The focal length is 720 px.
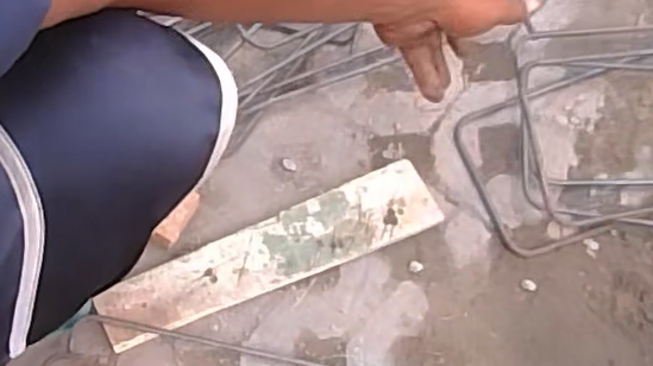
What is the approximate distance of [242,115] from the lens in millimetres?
763

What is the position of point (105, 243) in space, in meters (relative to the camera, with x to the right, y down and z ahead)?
(-0.121, 0.032, 0.384)

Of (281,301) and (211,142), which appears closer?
(211,142)

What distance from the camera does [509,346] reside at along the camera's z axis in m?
0.735

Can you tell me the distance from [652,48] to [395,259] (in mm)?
357

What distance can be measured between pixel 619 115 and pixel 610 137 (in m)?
0.026

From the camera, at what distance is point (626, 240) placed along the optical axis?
795mm

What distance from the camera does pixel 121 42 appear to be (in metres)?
0.359

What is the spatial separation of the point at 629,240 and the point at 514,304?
13.9cm

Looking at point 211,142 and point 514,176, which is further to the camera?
point 514,176

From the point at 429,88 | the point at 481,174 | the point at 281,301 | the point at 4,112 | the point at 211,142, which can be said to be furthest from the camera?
the point at 481,174

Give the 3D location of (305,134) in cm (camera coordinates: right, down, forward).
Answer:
(-2.5, -4.9, 77.8)

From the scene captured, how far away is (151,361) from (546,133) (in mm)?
472

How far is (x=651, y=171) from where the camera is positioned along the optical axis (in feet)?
2.704

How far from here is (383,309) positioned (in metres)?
0.727

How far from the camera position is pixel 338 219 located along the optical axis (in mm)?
726

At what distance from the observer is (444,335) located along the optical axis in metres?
0.728

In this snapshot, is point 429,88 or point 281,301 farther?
point 281,301

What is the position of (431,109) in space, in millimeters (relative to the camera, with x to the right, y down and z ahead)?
(106, -74, 811)

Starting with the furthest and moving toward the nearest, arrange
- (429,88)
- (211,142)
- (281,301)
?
(281,301) → (429,88) → (211,142)

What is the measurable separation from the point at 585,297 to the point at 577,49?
0.869 feet

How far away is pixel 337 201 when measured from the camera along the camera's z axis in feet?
2.406

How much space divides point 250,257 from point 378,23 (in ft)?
0.878
